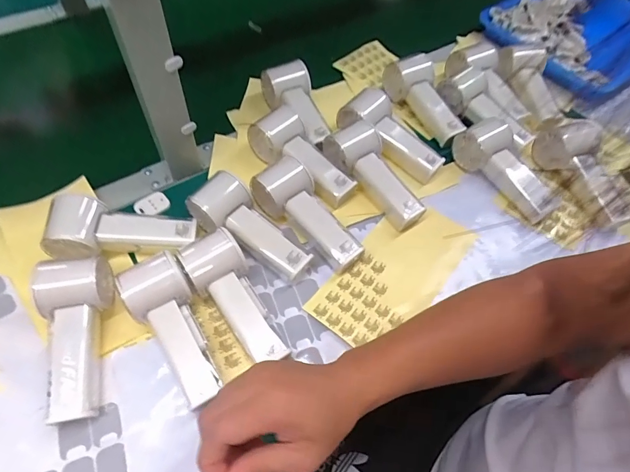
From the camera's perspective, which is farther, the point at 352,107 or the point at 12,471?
the point at 352,107

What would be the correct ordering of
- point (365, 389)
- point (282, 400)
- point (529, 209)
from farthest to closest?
point (529, 209)
point (365, 389)
point (282, 400)

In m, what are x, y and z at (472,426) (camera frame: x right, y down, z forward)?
(0.175, 0.213, 0.412)

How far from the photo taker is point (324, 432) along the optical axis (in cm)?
24.7

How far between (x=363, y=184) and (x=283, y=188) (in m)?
0.109

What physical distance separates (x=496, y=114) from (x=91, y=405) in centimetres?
62.7

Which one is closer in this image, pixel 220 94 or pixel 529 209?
pixel 529 209

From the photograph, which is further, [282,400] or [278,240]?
[278,240]

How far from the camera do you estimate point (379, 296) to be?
414 millimetres

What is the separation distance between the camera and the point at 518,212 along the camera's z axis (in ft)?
1.651

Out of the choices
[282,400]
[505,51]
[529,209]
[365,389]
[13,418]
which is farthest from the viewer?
[505,51]

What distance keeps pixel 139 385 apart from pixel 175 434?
58mm

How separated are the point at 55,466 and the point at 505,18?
933 mm

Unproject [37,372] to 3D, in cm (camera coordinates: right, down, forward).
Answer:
(-26.1, 12.8, 33.4)

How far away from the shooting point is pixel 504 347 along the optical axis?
13.10 inches

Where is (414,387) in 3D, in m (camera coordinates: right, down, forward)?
(0.083, 0.127, 0.309)

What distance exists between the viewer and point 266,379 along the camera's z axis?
258 mm

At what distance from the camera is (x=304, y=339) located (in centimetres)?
38.1

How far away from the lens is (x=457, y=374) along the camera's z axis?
1.082 ft

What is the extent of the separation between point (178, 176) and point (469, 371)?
39.1 centimetres

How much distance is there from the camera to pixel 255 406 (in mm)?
234

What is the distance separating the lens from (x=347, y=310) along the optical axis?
1.303ft

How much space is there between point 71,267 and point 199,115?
0.842 m
